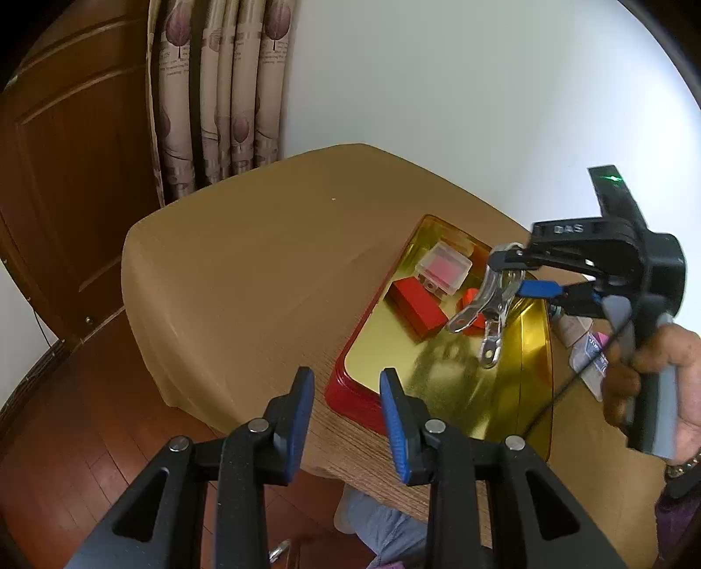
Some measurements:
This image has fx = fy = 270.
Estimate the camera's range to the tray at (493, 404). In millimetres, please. It's about 221 millimetres away.
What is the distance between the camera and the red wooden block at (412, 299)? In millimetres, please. 268 millimetres or so.
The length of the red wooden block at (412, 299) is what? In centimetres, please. Looks like 6.7 centimetres.
